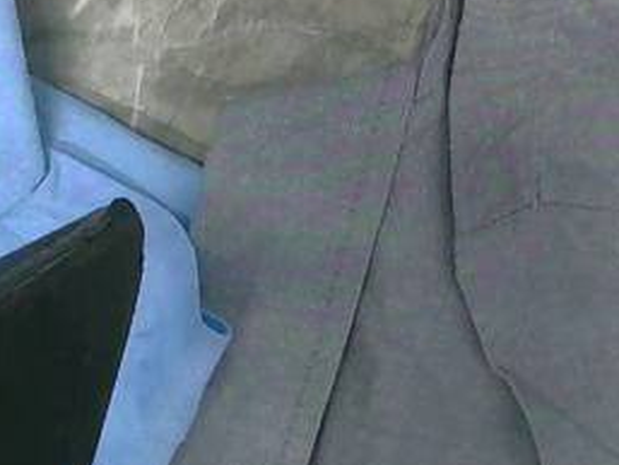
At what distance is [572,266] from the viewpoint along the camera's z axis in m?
0.251

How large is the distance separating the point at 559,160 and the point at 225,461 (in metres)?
0.112

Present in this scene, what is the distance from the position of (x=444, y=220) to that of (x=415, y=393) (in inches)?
1.87

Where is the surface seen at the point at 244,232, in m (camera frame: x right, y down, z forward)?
(-0.015, 0.000, 0.228)

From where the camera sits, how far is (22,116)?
208 mm

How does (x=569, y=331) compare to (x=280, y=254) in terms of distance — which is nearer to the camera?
(x=280, y=254)

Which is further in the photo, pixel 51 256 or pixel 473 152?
pixel 473 152

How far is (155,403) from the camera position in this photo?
0.707 ft

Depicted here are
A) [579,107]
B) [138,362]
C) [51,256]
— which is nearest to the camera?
[51,256]

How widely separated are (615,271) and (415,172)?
2.50 inches

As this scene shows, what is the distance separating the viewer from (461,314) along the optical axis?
0.828 feet

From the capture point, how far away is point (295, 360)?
9.11 inches

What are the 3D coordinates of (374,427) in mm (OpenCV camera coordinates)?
(18, 50, 254)

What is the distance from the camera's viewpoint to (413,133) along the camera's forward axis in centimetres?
23.5

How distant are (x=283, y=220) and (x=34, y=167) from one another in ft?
0.187

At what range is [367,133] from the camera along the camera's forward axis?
23.1 cm

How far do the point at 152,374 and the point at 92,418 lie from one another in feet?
0.252

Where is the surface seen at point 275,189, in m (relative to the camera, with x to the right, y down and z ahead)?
(-0.007, -0.011, 0.229)

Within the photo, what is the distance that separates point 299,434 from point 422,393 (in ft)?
0.131

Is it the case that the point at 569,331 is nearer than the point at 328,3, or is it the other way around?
the point at 328,3

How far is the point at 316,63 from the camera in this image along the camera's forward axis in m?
0.235

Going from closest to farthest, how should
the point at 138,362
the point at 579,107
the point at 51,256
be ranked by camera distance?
the point at 51,256 → the point at 138,362 → the point at 579,107

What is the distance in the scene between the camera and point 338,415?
247mm
